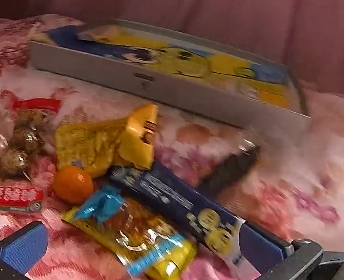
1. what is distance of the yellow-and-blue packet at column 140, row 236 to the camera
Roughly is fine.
Measured from the camera, the yellow-and-blue packet at column 140, row 236 is 22 centimetres away.
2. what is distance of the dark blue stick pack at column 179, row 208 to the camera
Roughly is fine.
Measured from the camera, the dark blue stick pack at column 179, row 208 is 25 centimetres away.
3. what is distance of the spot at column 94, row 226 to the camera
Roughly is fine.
Measured from the camera, the spot at column 94, row 226 is 23 centimetres away.
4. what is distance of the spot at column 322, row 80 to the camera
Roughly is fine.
Measured from the camera, the spot at column 322, row 80 is 60 centimetres away.
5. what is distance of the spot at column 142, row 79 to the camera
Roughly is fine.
Measured from the camera, the spot at column 142, row 79 is 32 centimetres away.
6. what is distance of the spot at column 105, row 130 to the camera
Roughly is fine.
Measured from the camera, the spot at column 105, row 130 is 29 centimetres away.
